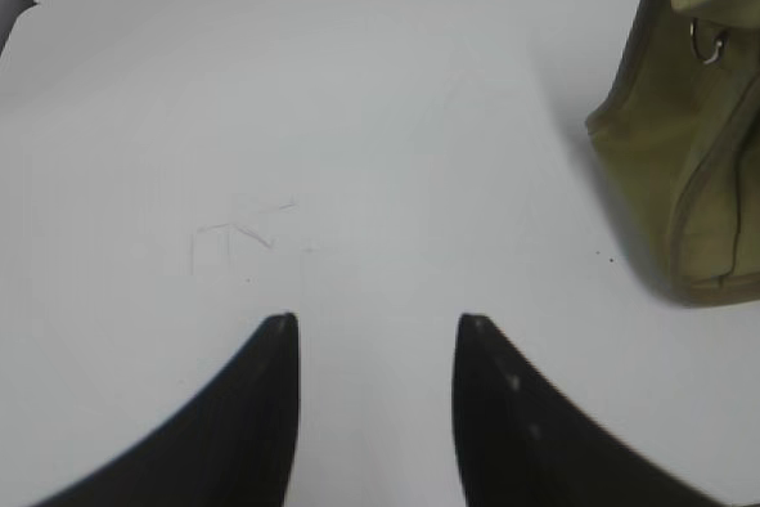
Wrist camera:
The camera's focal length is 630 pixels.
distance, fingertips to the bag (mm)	246
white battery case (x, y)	Not found.
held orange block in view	No.
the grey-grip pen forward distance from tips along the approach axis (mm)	Not in the image.
